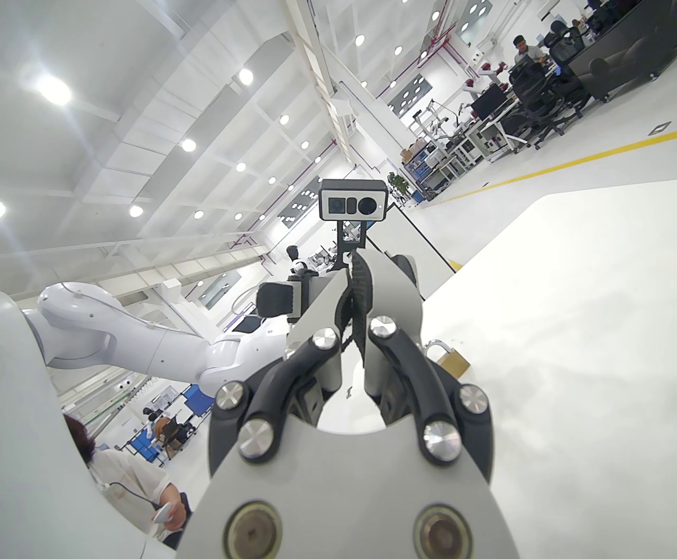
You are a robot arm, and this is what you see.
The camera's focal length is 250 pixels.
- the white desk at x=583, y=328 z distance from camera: 0.25 metres.
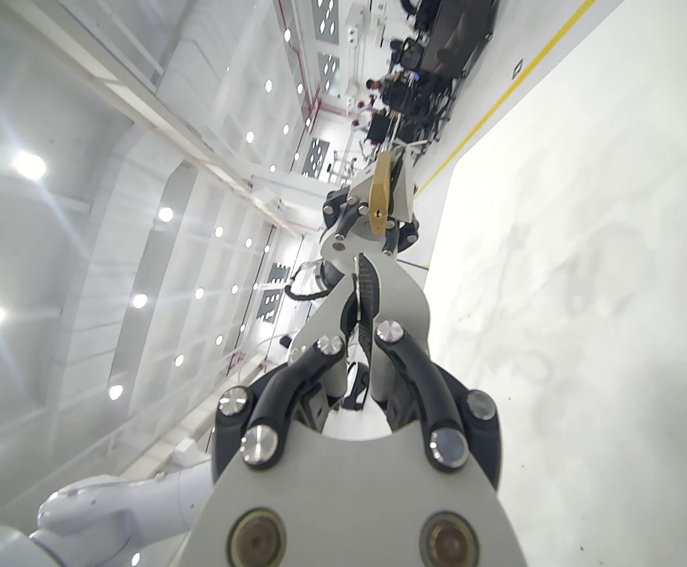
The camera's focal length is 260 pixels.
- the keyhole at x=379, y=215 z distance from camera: 0.19 metres.
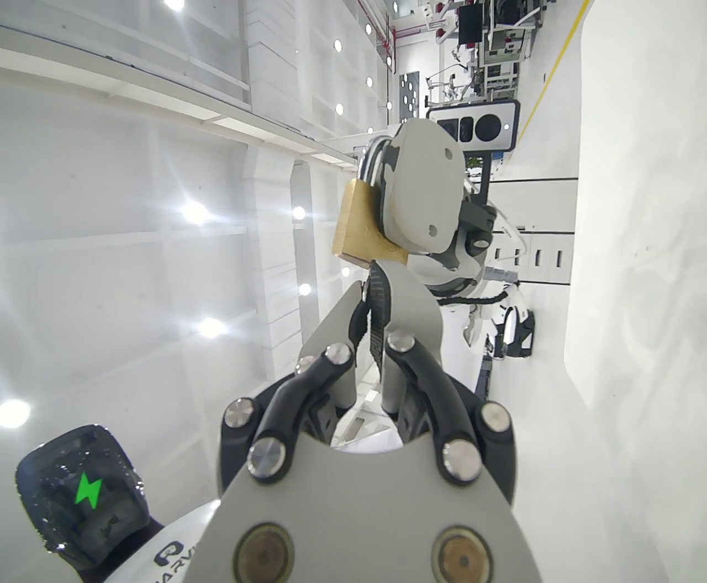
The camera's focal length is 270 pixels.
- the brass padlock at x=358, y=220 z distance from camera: 0.12 metres.
